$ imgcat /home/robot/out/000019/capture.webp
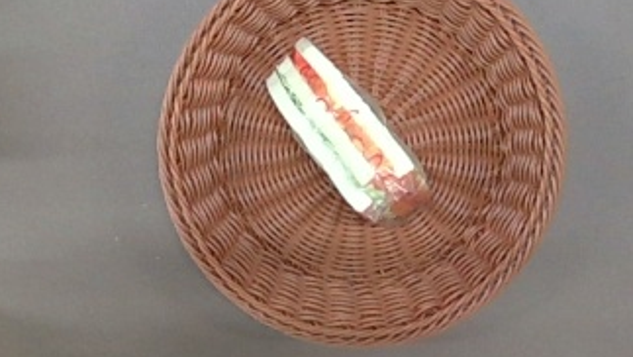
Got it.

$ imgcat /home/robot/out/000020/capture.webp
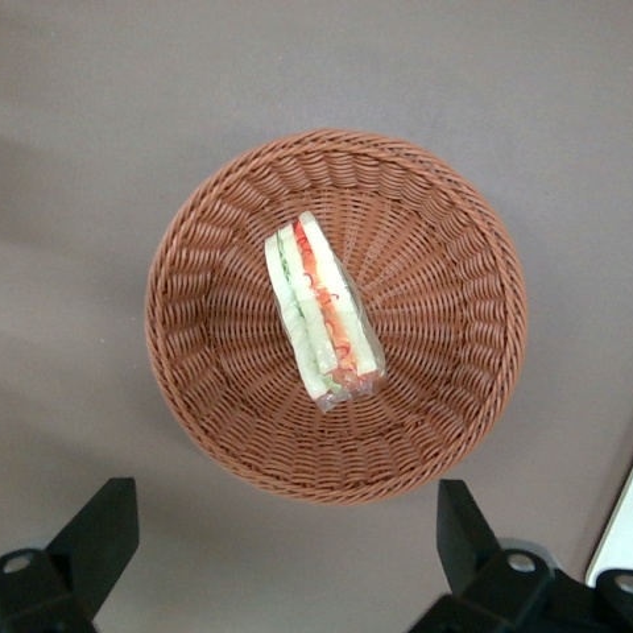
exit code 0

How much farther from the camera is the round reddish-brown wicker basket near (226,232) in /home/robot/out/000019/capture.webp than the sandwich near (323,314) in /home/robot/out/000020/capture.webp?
24.9 centimeters.

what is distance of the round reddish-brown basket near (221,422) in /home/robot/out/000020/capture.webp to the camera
~42.6 centimeters.

